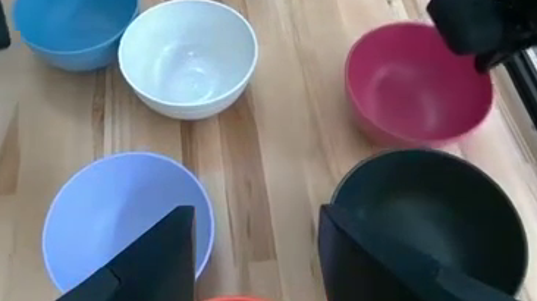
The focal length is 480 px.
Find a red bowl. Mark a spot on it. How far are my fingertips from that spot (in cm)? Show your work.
Where the fingertips would meet: pixel (262, 226), depth ~ 10.9 cm
Red bowl: pixel (421, 97), depth ~ 54.0 cm
Forward = object depth - fingertip depth = 54.0 - 10.9 = 43.1 cm
Right of the fingertips ~ 22.3 cm
Down from the fingertips ~ -7.2 cm
Distance = sqrt(forward**2 + right**2 + down**2) = sqrt(43.1**2 + 22.3**2 + (-7.2)**2) = 49.1 cm
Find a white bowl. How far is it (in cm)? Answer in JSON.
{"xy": [187, 55], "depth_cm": 57.4}
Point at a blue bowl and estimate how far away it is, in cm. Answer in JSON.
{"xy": [77, 5], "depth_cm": 60.8}
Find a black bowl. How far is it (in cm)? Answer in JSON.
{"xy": [418, 196], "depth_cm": 47.7}
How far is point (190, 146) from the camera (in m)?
0.539
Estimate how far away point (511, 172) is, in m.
0.513
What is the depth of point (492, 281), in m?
0.430
